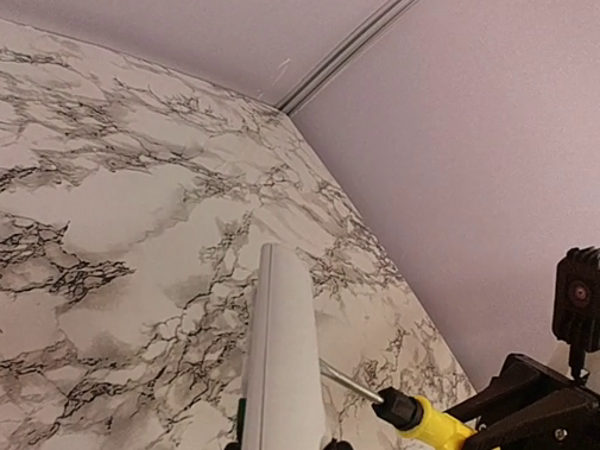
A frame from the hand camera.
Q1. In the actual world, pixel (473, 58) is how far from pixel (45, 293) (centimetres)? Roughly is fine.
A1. About 79 centimeters, straight-line.

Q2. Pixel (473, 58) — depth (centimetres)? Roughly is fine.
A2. Roughly 70 centimeters.

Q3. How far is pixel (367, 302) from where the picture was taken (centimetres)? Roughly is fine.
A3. Approximately 53 centimeters.

